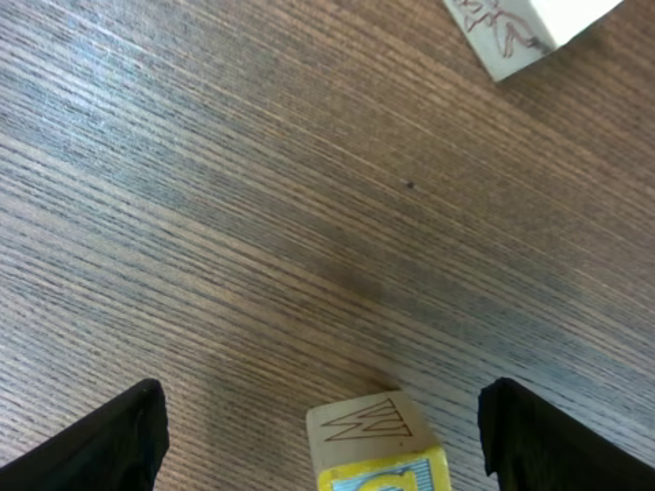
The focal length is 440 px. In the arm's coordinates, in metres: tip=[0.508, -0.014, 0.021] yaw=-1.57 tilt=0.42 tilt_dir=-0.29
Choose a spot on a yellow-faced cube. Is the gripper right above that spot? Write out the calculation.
Yellow-faced cube: at (374, 443)
Where the gripper would land: (313, 358)
Error right in the picture ≈ 0.012 m
Error up in the picture ≈ -0.013 m
Picture right, in the arm's axes = (cos(yaw), sin(yaw)) = (cos(-1.57), sin(-1.57)) = (0.001, -1.000)
Picture up, in the arm's axes = (-sin(yaw), cos(yaw)) = (1.000, 0.001)
Move = error right × picture right + error up × picture up = 0.012 × (0.001, -1.000) + (-0.013) × (1.000, 0.001) = (-0.013, -0.012) m
Target = tip + move = (0.508, -0.014) + (-0.013, -0.012) = (0.495, -0.026) m
Distance to move = √((-0.013)² + (-0.012)²) = 0.018 m
Lined up (within 0.02 m)? 0.018 < 0.02, so yes
